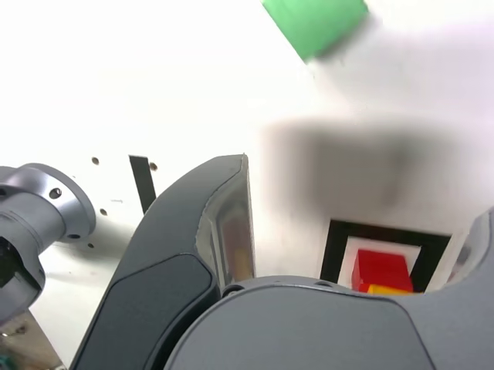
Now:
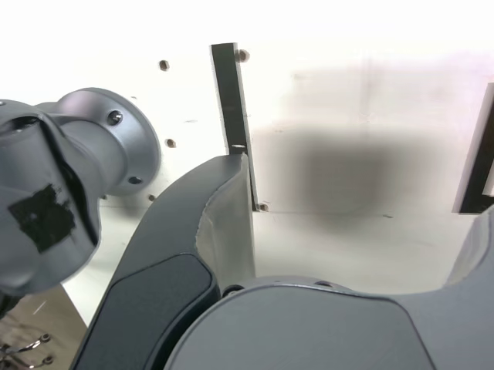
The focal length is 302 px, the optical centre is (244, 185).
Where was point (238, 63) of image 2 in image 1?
[151, 171]
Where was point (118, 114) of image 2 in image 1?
[59, 190]
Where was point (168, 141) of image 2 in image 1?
[101, 210]
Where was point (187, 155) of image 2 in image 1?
[116, 222]
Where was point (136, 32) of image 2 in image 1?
[73, 135]
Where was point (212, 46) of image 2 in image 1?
[130, 157]
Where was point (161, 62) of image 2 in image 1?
[93, 158]
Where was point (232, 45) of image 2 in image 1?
[146, 159]
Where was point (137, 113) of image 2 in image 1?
[76, 188]
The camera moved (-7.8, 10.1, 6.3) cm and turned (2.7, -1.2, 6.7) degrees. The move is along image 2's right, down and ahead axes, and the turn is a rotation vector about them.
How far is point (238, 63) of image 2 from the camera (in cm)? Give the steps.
Same point in image 1: (151, 171)
Lens distortion: small
With the camera's turn undone = (151, 171) rotated by (-2.7, 1.2, -6.7) degrees = (158, 196)
Disparity in y = 196 - 63 = 133 px
Pixels from centre = 196 - 185 = 11 px
Depth = (focal length * move down - pixels from centre * move ahead) / disparity = (302 * 10.1 - 11 * 6.3) / 133 = (3050.2 - 69.3) / 133 = 2980.9 / 133 = 22.4 cm
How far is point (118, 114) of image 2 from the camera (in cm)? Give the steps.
Same point in image 1: (59, 190)
Lens distortion: small
With the camera's turn undone = (59, 190) rotated by (-2.7, 1.2, -6.7) degrees = (70, 225)
Disparity in y = 225 - 114 = 111 px
Pixels from centre = 225 - 185 = 40 px
Depth = (focal length * move down - pixels from centre * move ahead) / disparity = (302 * 10.1 - 40 * 6.3) / 111 = (3050.2 - 252) / 111 = 2798.2 / 111 = 25.2 cm
